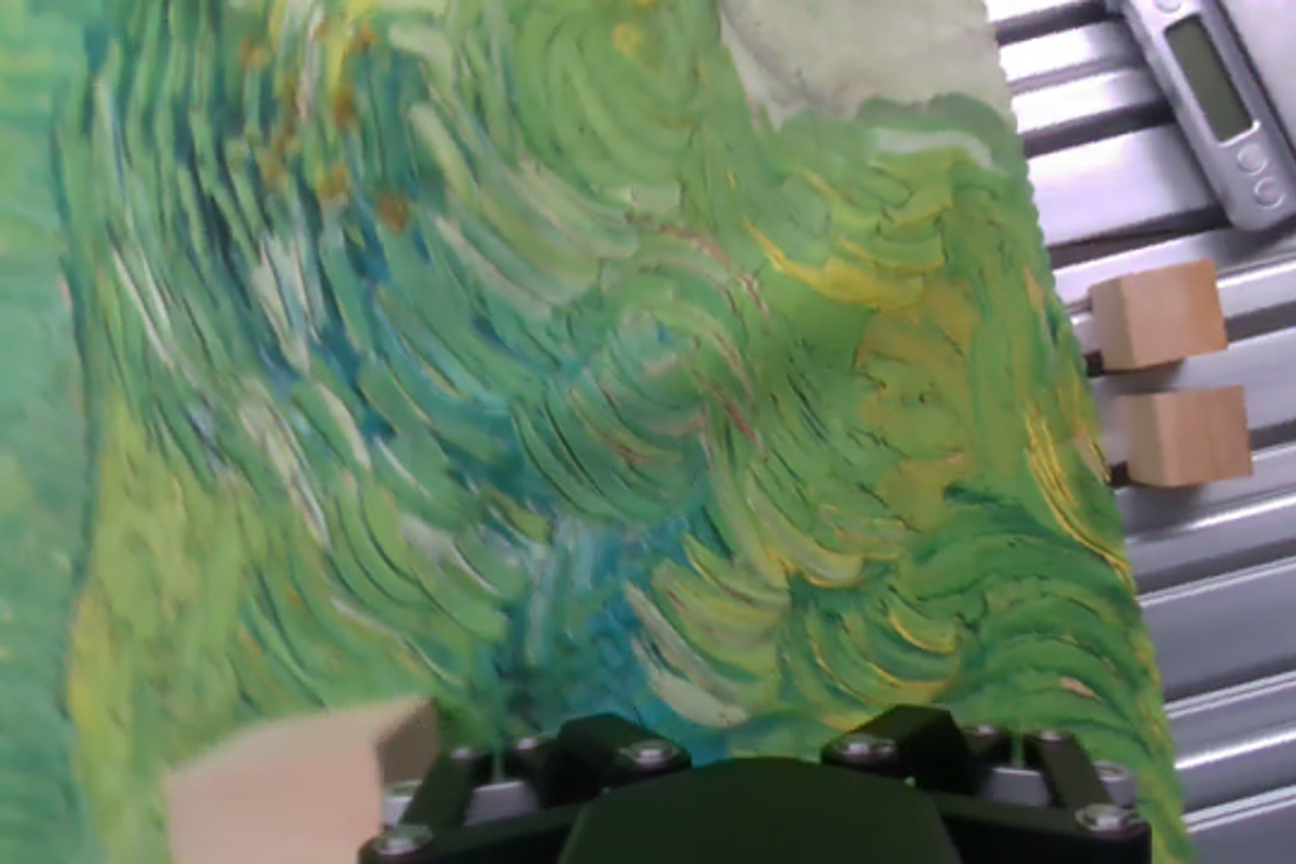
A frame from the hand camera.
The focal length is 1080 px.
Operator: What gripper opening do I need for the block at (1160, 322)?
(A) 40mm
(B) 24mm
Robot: A
